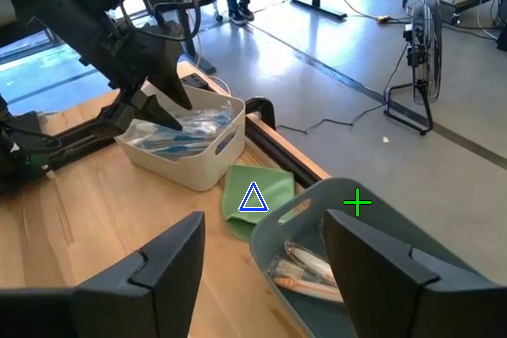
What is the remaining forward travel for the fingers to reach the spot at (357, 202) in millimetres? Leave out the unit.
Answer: 207
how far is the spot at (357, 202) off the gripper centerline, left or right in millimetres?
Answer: right 119
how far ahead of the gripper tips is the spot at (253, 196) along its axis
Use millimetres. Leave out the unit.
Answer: 280
